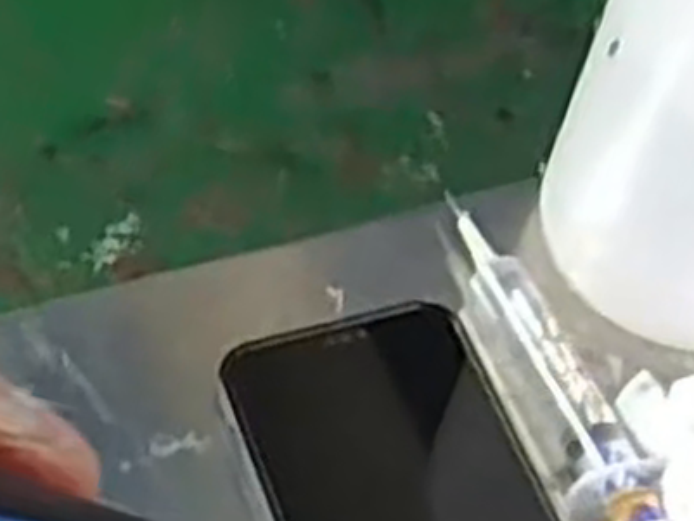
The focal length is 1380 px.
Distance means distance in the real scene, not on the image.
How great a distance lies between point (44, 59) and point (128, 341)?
0.15m

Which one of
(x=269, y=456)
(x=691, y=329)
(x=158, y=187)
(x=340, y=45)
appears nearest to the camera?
(x=269, y=456)

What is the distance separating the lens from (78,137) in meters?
0.48

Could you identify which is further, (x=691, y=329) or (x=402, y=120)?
(x=402, y=120)

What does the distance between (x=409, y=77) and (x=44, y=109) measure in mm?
135

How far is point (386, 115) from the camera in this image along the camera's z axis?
1.674ft

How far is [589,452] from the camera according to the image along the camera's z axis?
1.250ft

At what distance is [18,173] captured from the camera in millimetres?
469

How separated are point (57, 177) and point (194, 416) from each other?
12.3cm

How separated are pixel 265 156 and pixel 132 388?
0.12 m

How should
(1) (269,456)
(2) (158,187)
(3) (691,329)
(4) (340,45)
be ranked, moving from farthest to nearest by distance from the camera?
(4) (340,45) > (2) (158,187) > (3) (691,329) > (1) (269,456)

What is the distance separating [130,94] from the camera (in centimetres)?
49.6

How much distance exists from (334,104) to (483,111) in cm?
5.4

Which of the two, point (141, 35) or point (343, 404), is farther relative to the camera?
point (141, 35)

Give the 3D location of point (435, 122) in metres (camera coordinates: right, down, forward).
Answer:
(0.031, -0.050, 0.510)

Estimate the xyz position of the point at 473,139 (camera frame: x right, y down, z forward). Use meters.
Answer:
(0.044, -0.043, 0.506)

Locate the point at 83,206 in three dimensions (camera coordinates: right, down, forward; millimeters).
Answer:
(-89, -18, 463)

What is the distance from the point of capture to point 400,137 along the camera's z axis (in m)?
0.50

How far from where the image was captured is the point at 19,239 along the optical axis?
17.83 inches

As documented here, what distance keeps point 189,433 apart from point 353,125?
161 mm

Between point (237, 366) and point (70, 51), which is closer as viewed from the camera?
point (237, 366)

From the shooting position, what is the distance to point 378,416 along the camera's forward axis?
385 millimetres

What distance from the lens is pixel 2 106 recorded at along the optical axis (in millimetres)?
489
